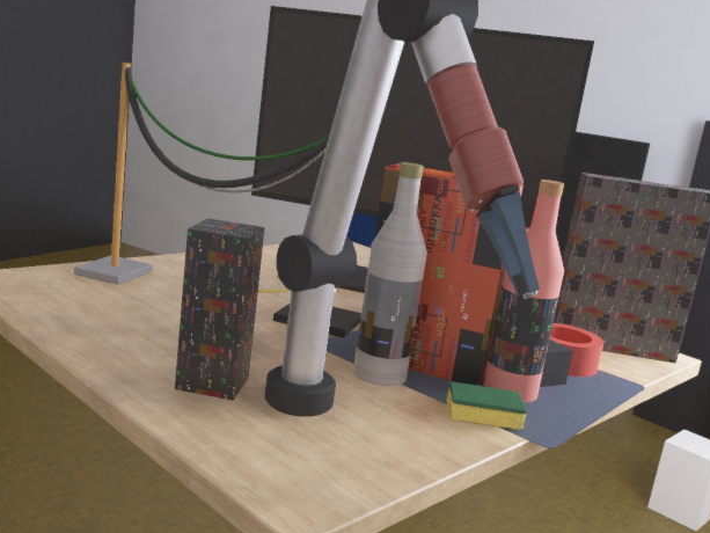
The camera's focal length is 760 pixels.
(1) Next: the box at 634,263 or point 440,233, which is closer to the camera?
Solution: point 440,233
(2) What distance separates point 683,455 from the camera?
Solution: ~263 centimetres
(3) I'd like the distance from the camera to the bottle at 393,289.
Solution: ~101 centimetres
